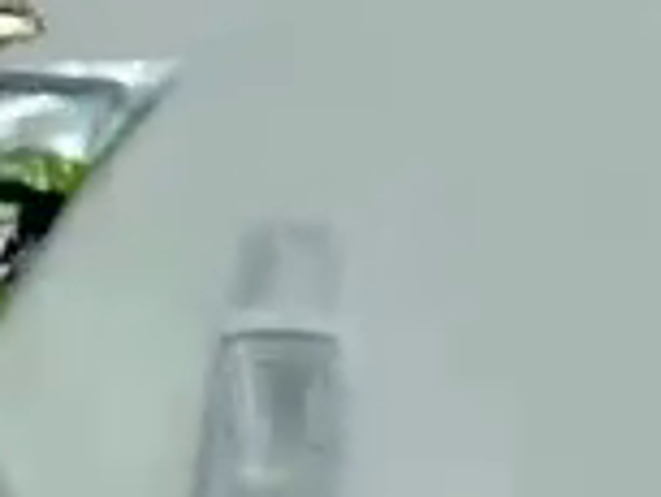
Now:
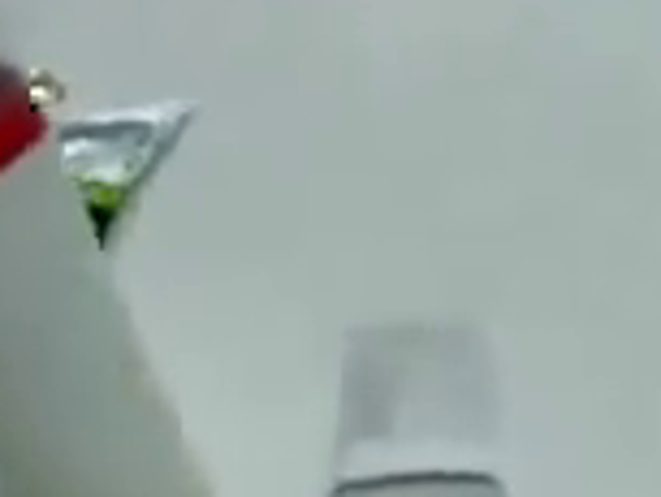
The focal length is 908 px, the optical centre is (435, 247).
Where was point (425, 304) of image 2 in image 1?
[391, 399]
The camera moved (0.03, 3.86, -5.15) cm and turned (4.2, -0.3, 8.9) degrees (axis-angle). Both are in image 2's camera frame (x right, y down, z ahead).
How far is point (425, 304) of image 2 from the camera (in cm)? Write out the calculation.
In image 1: (391, 399)
Lens distortion: small
With the camera's turn undone = (391, 399) rotated by (-4.2, 0.3, -8.9) degrees = (425, 473)
Disparity in y = 473 − 304 = 169 px
Pixels from centre = 473 − 247 = 226 px
Depth = (focal length × move down − pixels from centre × move ahead) / disparity = (908 × 3.86 − 226 × (-5.15)) / 169 = (3504.88 − (-1163.9)) / 169 = 4668.78 / 169 = 27.6 cm
